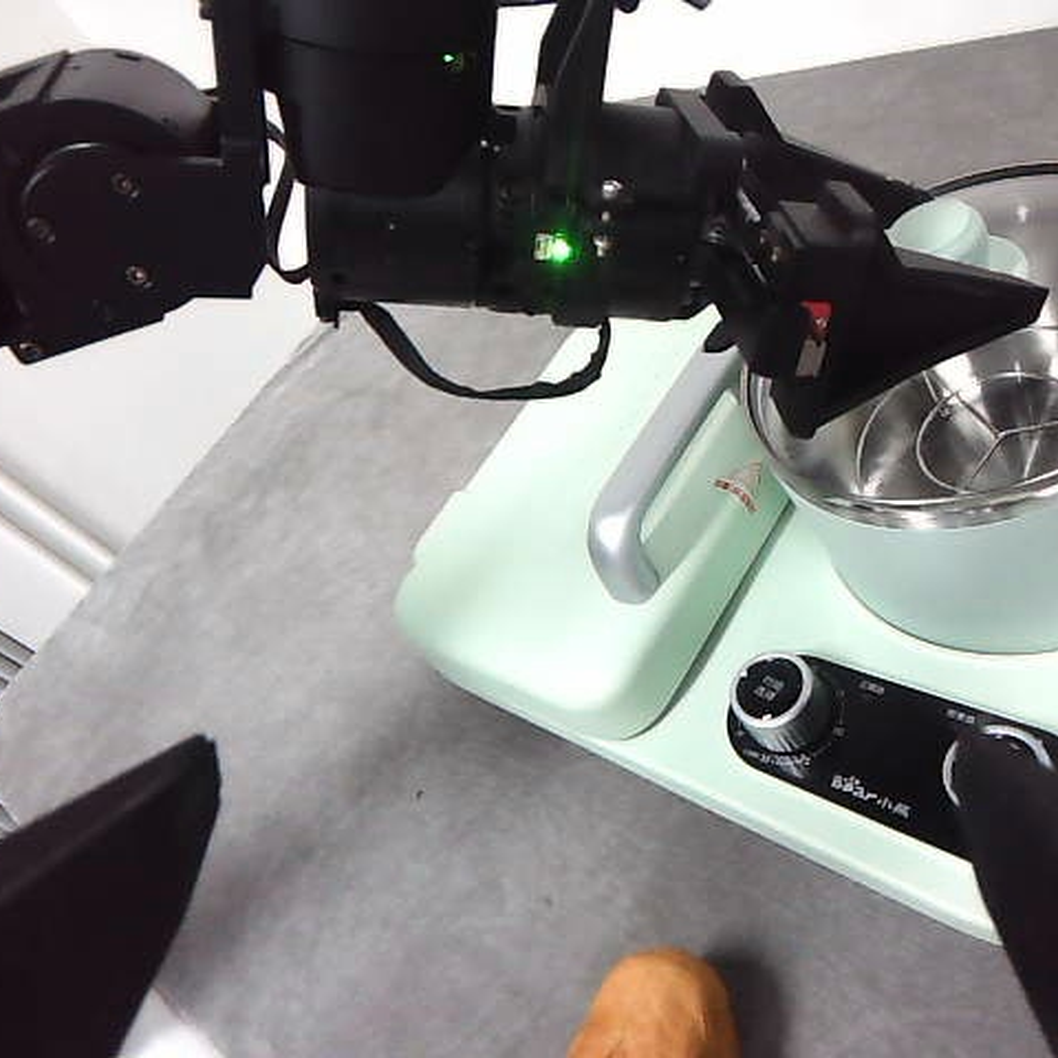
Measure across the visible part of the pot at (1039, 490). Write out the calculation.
Physical size ≈ 16.8 cm
Edges: (1004, 171), (1009, 651)
Apparent size = √((1009 − 1004)² + (651 − 171)²) = 480 px
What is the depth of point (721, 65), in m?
0.84
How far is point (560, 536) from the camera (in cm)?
45.8
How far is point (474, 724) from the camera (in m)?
0.54
